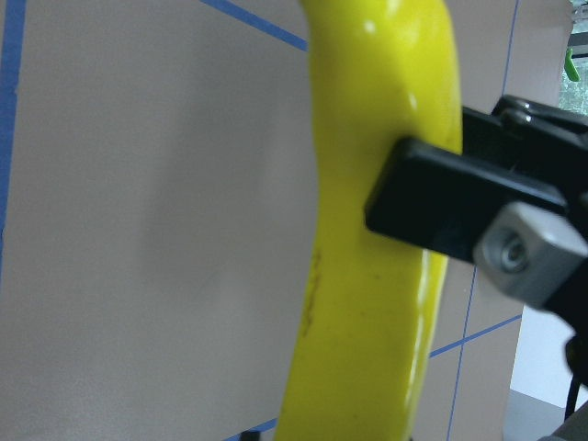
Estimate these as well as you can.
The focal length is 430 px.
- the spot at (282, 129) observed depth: 41.6 cm
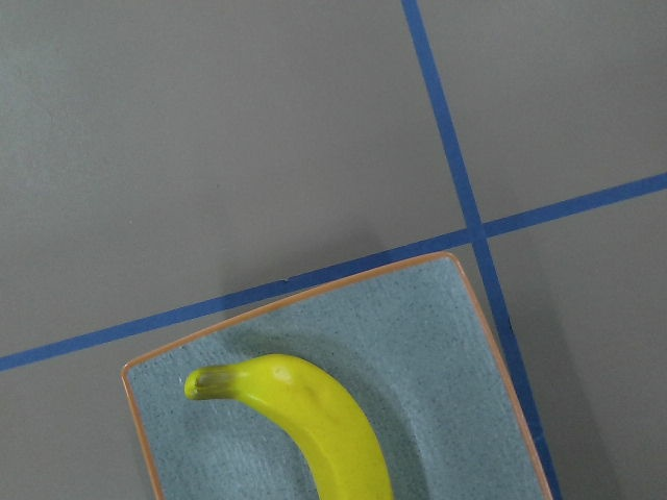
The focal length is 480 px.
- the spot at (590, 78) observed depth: 32.3 cm
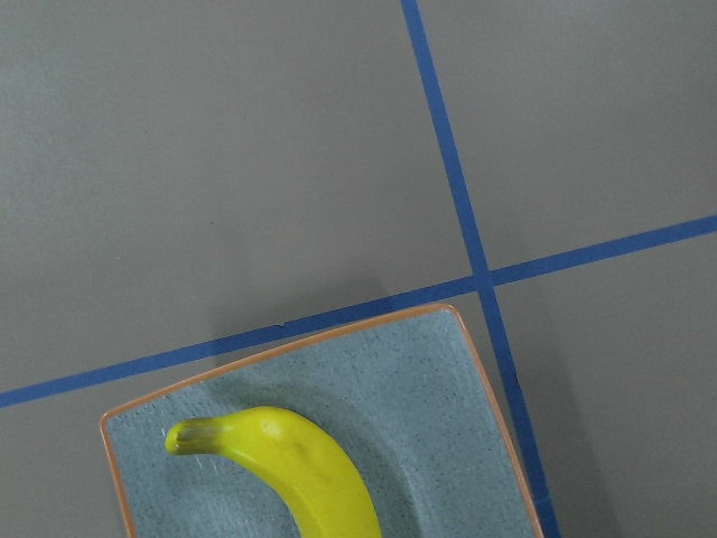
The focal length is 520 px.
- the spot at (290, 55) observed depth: 36.0 cm
